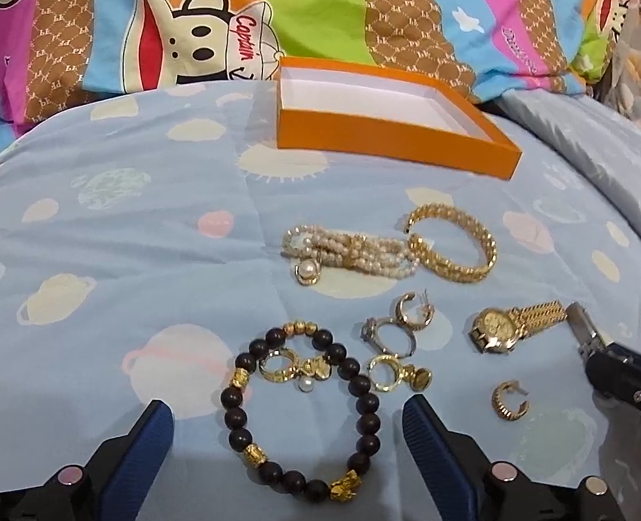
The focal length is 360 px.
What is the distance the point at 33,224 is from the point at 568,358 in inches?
12.74

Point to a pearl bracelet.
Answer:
[355,249]

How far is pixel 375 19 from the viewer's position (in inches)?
17.36

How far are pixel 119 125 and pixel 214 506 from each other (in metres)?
0.309

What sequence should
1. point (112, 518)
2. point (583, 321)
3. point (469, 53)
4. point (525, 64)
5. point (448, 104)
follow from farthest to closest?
point (525, 64) > point (469, 53) > point (448, 104) > point (583, 321) > point (112, 518)

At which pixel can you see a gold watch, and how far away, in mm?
(492,328), 150 mm

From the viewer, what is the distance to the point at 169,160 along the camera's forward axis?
0.229 m

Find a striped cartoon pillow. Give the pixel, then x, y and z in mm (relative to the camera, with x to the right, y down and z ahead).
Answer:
(197,15), at (-147, -327, 366)

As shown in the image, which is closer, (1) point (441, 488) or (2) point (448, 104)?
(1) point (441, 488)

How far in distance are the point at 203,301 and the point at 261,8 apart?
439 mm

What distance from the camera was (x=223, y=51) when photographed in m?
0.386

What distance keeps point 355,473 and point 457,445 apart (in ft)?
0.131

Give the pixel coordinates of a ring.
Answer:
(371, 332)

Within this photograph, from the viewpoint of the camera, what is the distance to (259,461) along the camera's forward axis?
0.329 ft

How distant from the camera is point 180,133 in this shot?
0.262m

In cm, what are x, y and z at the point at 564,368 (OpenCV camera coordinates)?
(12.8, 5.0, 14.6)

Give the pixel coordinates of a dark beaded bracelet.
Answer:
[360,409]

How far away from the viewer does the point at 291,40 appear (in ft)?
1.382

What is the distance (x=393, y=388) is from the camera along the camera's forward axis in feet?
0.426

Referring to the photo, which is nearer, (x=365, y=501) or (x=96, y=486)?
(x=96, y=486)

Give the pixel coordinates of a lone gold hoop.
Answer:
(507, 399)

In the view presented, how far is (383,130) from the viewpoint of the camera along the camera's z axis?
0.251 metres

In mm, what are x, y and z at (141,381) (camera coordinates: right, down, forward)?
(-68, 45, 117)
